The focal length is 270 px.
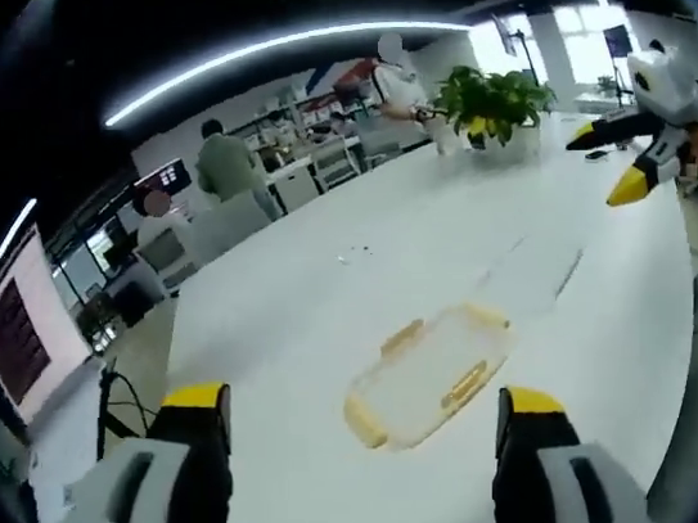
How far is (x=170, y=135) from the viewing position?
4.12 meters

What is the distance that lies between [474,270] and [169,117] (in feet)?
19.69

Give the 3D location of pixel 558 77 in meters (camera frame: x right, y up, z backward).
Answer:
(2.677, 2.436, -2.092)

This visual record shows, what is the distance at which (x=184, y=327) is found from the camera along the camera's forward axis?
606 mm

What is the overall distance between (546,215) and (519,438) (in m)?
0.50

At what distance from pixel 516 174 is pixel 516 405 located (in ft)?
2.41

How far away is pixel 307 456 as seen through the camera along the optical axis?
0.759 feet

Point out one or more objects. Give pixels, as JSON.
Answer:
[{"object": "clear container", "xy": [428, 375]}]

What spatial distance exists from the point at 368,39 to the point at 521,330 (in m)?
6.72

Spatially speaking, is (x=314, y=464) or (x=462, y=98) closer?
(x=314, y=464)

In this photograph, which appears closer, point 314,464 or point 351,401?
point 314,464

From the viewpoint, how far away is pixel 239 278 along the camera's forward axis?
28.39 inches

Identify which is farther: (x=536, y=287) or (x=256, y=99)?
(x=256, y=99)

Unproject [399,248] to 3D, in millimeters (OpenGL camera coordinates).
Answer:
(96, 25, -516)

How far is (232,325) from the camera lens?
0.52 metres

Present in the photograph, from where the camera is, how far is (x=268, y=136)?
16.739 feet

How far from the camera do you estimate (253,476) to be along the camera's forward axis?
223 mm

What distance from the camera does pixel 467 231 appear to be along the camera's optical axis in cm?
47.2
